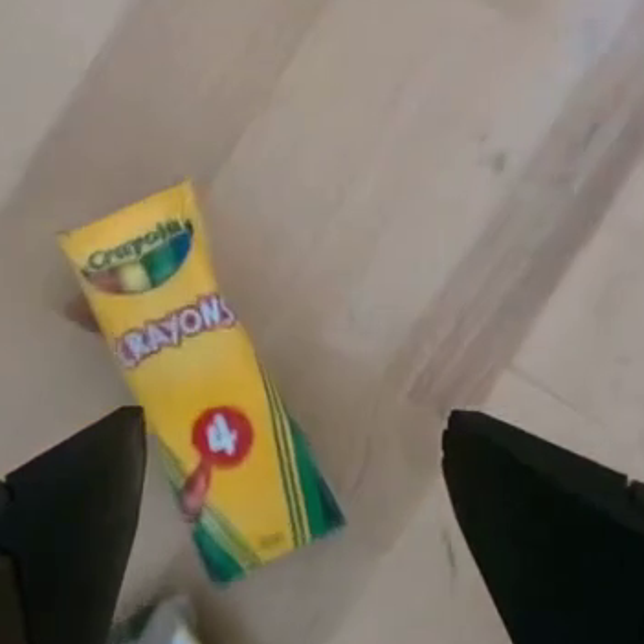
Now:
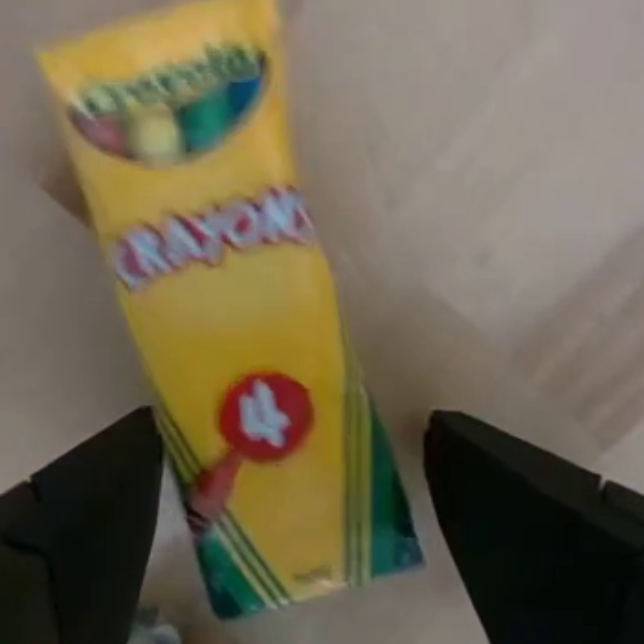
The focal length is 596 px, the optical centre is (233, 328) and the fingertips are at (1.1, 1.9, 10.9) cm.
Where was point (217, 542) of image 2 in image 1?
[205, 528]
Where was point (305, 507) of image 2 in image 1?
[258, 495]
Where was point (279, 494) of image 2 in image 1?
[240, 488]
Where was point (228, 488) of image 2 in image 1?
[206, 488]
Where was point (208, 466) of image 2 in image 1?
[190, 475]
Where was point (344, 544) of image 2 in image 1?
[289, 517]
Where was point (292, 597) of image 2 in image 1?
[262, 559]
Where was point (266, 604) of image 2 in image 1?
[244, 567]
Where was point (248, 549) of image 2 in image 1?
[226, 529]
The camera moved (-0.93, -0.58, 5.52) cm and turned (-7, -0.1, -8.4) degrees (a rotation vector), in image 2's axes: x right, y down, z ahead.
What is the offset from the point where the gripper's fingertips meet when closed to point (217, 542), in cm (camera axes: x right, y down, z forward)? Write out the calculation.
Same point in image 1: (205, 528)
Lens distortion: small
Without the rotation = (205, 528) rotated by (7, 0.1, 8.4) degrees = (184, 444)
Shift in y = 444 − 542 = -98 px
Pixels from centre = 444 − 328 = 116 px
Depth = (focal length × move down − pixels from centre × move ahead) ÷ shift = (596 × (-0.58) − 116 × 5.52) ÷ (-98) = (-345.68 − 640.32) ÷ (-98) = -986 ÷ (-98) = 10.1 cm
Right of the camera = (x − centre x) × depth ÷ focal length = (217 − 233) × 10.1 ÷ 596 = -0.3 cm
Down from the camera = (y − centre y) × depth ÷ focal length = (542 − 328) × 10.1 ÷ 596 = 3.6 cm
Offset = (right, down, depth) − fingertips = (-0.3, 3.6, 10.1) − (1.1, 1.9, 10.9) = (-1.4, 1.7, -0.8) cm
Between the fingers? maybe
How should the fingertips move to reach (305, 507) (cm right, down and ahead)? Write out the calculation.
Same point in image 1: (258, 495)
Lens distortion: small
Without the rotation = (258, 495) rotated by (7, 0.1, 8.4) degrees = (240, 421)
Shift in y = 421 − 507 = -86 px
Pixels from centre = 421 − 328 = 93 px
Depth = (focal length × move down − pixels from centre × move ahead) ÷ shift = (596 × (-0.58) − 93 × 5.52) ÷ (-86) = (-345.68 − 513.36) ÷ (-86) = -859.04 ÷ (-86) = 10.0 cm
Right of the camera = (x − centre x) × depth ÷ focal length = (305 − 233) × 10.0 ÷ 596 = 1.2 cm
Down from the camera = (y − centre y) × depth ÷ focal length = (507 − 328) × 10.0 ÷ 596 = 3.0 cm
Offset = (right, down, depth) − fingertips = (1.2, 3.0, 10.0) − (1.1, 1.9, 10.9) = (0.1, 1.1, -0.9) cm
Between the fingers? yes
